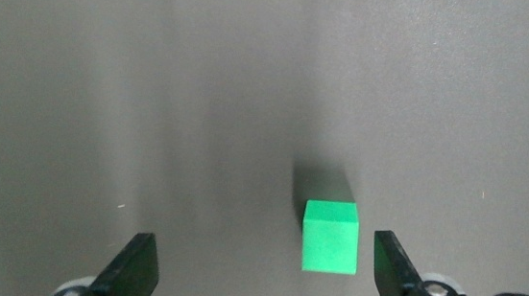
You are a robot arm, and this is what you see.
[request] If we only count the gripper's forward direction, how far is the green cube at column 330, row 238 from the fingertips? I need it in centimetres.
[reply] 7.4 cm
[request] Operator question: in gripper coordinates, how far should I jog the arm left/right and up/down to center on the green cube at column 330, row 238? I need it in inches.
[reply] 1.4 in to the right, 0.9 in down
